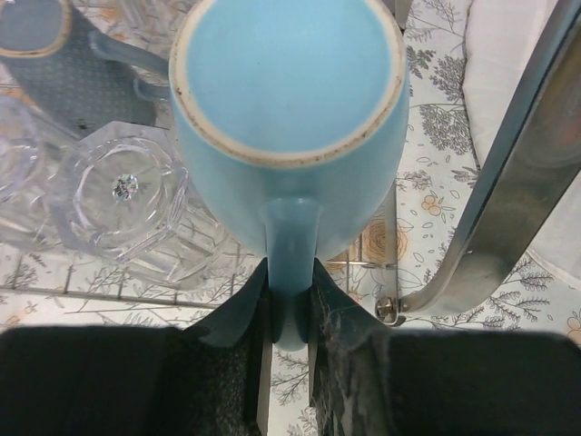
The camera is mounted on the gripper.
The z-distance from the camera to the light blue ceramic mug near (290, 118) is 82 millimeters.
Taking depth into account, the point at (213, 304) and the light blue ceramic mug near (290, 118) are 225 millimeters apart.
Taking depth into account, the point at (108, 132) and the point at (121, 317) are 172 millimeters apart.
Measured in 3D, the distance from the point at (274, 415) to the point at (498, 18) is 389 millimeters.
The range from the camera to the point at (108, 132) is 165 millimeters.
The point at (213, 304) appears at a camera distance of 280 millimeters.
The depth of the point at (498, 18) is 321 millimeters.
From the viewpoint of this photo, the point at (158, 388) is 31 millimeters away.
